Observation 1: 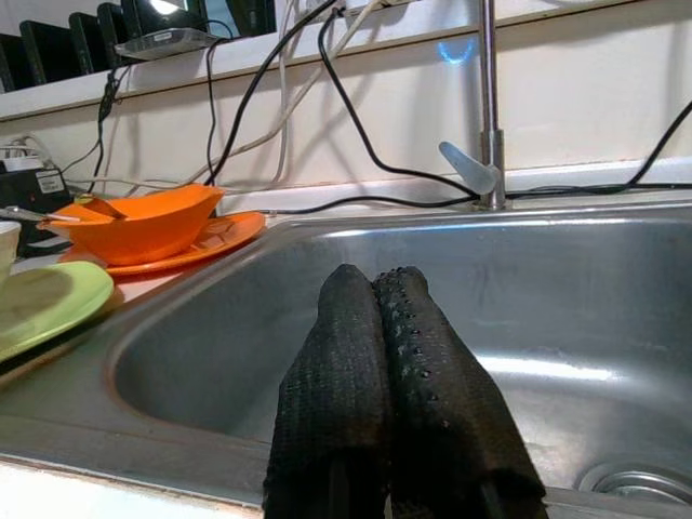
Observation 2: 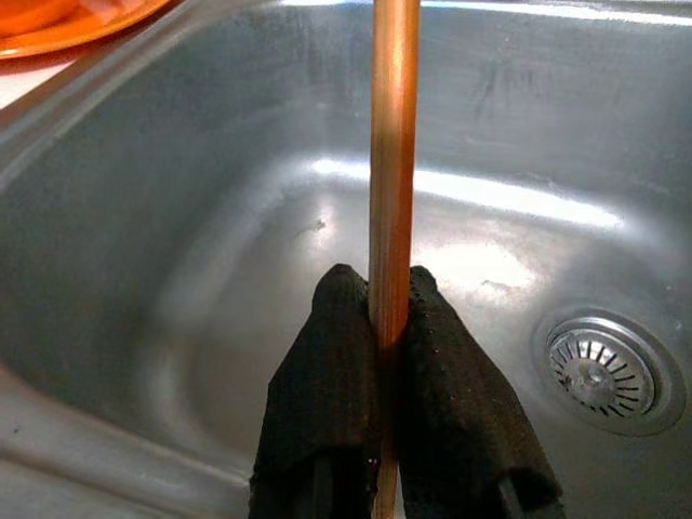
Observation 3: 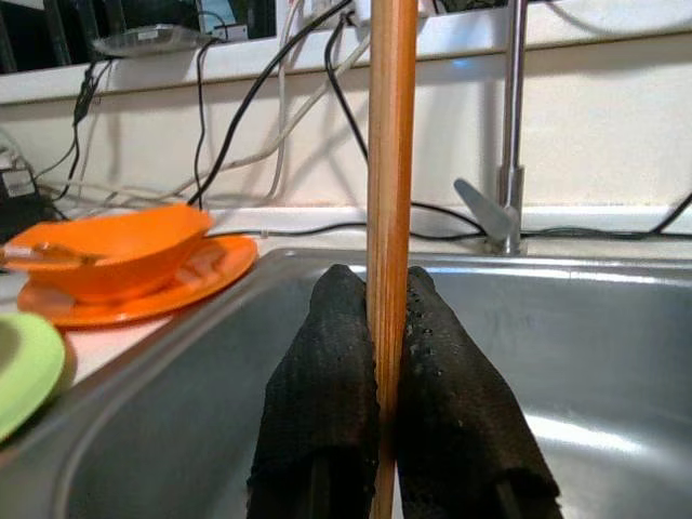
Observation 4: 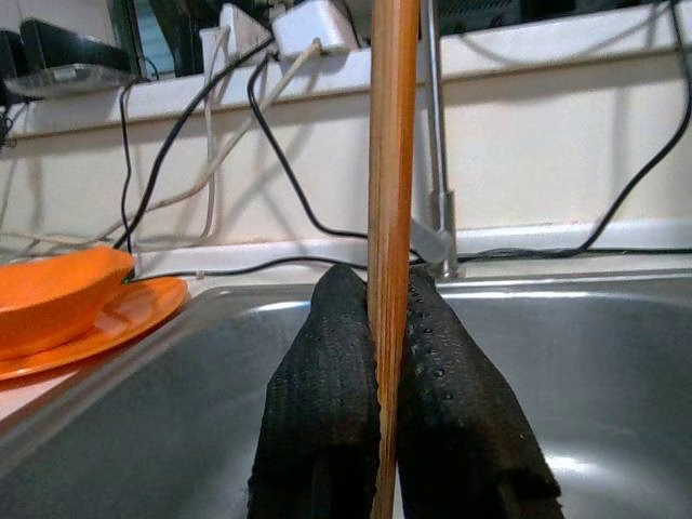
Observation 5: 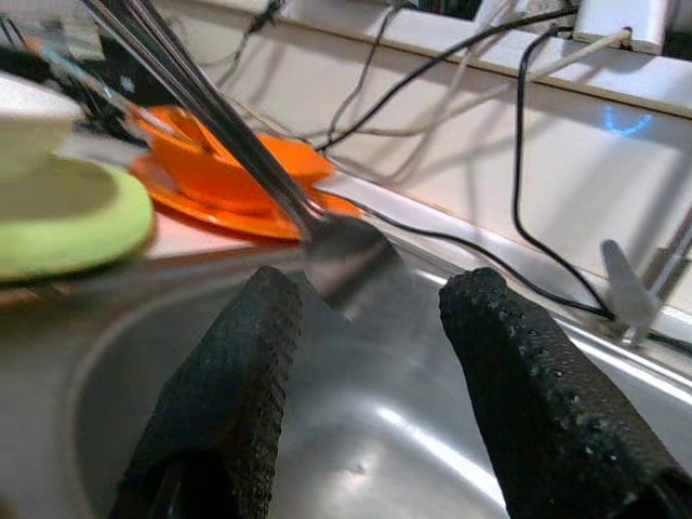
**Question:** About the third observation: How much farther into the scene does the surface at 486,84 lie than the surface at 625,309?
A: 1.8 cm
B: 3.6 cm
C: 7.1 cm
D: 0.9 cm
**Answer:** C: 7.1 cm

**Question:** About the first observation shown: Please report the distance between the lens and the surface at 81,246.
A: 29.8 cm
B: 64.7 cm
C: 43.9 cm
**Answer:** C: 43.9 cm

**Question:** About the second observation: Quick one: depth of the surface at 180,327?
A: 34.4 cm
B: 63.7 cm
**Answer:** A: 34.4 cm

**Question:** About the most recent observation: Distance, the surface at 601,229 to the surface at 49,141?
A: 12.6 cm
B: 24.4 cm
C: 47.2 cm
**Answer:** C: 47.2 cm

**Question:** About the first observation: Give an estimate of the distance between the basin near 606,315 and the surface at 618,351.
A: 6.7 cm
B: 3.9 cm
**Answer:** B: 3.9 cm

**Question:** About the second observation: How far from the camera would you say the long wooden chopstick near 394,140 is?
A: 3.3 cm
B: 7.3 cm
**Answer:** B: 7.3 cm

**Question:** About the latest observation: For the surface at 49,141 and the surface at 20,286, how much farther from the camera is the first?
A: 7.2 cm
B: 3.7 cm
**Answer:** B: 3.7 cm

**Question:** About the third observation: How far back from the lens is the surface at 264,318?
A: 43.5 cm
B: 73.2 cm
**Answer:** A: 43.5 cm

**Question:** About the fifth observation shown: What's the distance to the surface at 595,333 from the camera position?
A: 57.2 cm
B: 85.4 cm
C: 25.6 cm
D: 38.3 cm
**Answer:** D: 38.3 cm

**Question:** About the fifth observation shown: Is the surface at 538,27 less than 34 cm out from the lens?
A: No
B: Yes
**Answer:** A: No

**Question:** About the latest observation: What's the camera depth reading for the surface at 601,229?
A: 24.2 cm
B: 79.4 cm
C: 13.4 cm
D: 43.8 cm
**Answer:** D: 43.8 cm

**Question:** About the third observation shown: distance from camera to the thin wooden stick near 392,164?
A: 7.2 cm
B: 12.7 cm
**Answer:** A: 7.2 cm

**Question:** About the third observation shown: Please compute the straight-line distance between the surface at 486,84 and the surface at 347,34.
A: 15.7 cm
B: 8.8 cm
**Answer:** A: 15.7 cm

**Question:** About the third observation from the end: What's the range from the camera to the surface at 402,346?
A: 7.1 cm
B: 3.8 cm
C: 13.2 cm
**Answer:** A: 7.1 cm

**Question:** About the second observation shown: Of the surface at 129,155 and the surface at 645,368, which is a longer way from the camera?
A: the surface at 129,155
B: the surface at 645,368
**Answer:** B: the surface at 645,368

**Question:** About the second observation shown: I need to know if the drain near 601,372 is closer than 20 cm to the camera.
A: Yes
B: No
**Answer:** B: No

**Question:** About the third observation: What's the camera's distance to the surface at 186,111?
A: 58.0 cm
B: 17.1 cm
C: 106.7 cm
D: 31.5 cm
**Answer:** A: 58.0 cm

